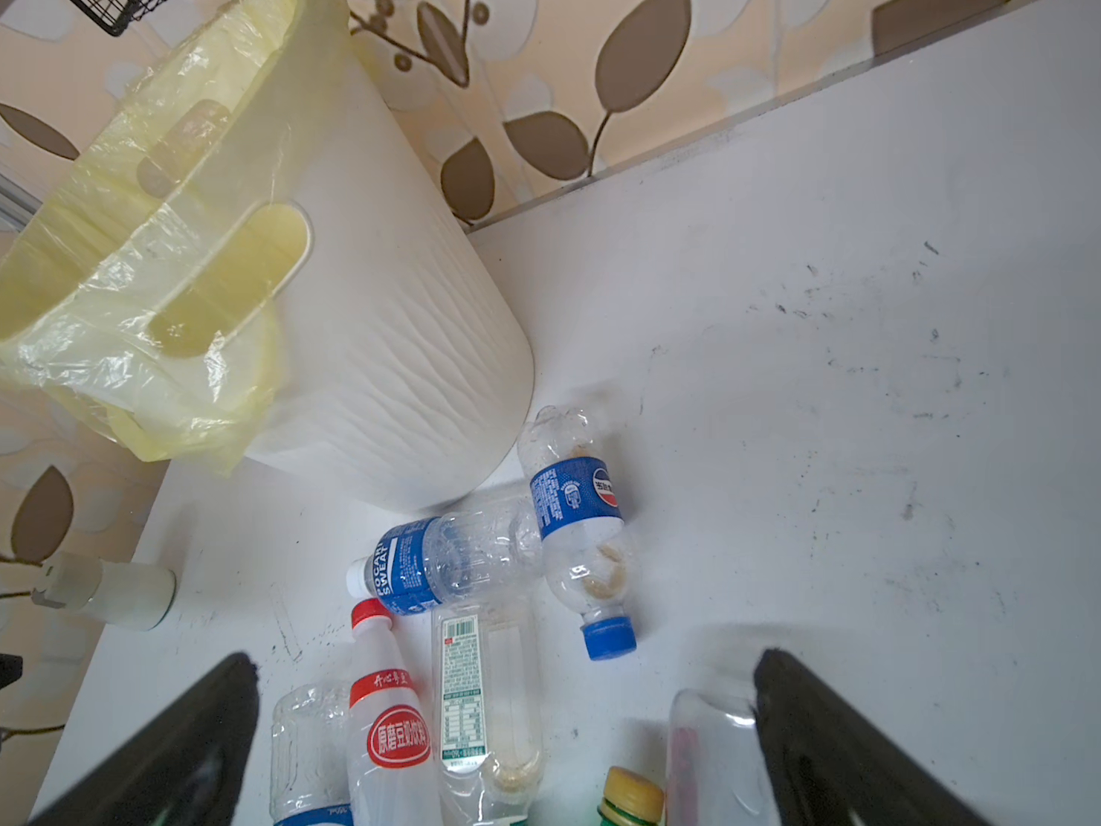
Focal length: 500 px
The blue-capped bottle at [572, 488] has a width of 53mm.
